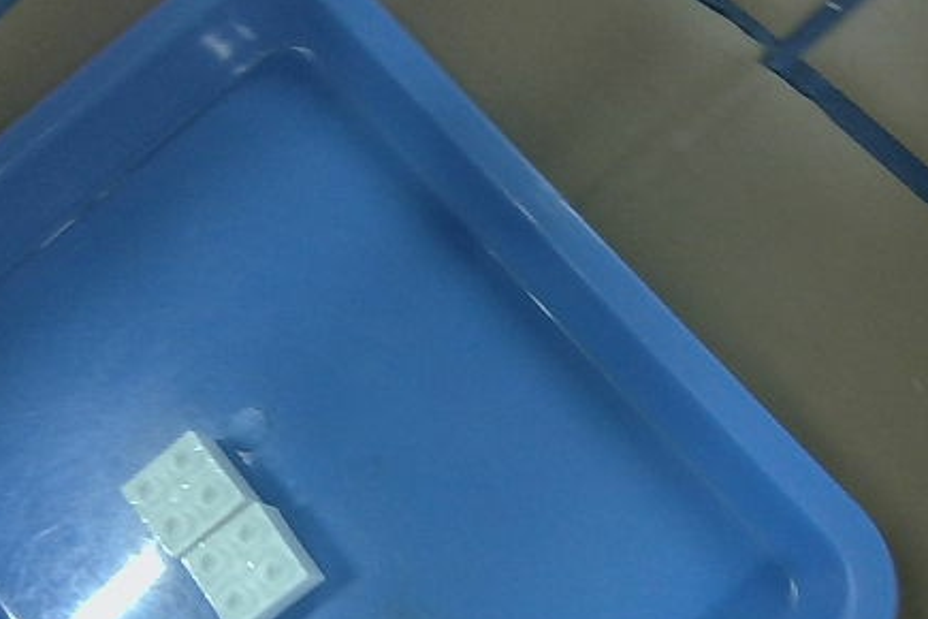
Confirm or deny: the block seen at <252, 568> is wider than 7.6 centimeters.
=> no
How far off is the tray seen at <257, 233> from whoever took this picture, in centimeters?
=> roughly 37.0 centimeters
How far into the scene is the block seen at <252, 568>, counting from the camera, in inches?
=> roughly 12.9 inches
